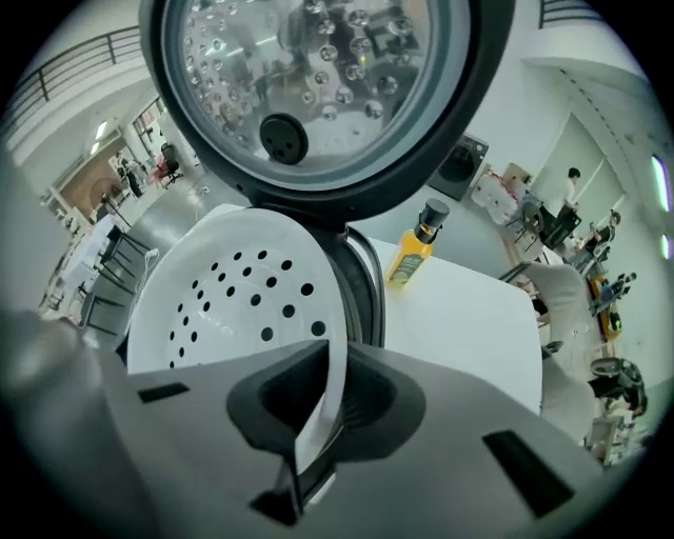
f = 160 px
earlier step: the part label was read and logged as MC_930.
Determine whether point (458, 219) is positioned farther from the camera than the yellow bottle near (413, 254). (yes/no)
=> Yes.
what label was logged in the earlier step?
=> the label logged was MC_930.
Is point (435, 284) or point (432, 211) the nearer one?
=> Point (432, 211).
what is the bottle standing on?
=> the bottle is on the white table.
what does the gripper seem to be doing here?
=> handling a white perforated basket
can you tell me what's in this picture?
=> a gripper is at a white perforated basket under a raised clear lid, with a yellow bottle on a white table and people and chairs in the room behind.
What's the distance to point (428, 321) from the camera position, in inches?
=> 12.5 inches.
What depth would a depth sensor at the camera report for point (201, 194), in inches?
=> 76.1 inches.
